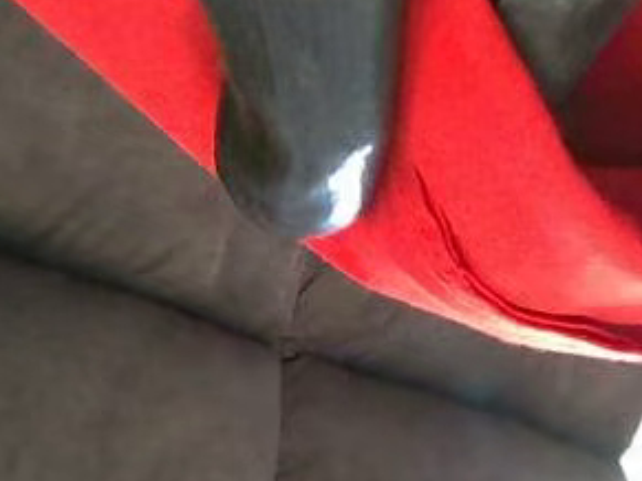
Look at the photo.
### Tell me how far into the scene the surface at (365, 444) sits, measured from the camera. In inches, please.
It's about 30.9 in away.

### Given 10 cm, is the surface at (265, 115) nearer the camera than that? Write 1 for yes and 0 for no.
1

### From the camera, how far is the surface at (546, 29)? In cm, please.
I'd estimate 5.9 cm.

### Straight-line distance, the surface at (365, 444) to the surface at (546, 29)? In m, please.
They're about 0.752 m apart.

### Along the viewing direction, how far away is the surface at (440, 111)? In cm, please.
6.6 cm, roughly.

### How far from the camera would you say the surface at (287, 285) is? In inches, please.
Around 30.0 in.

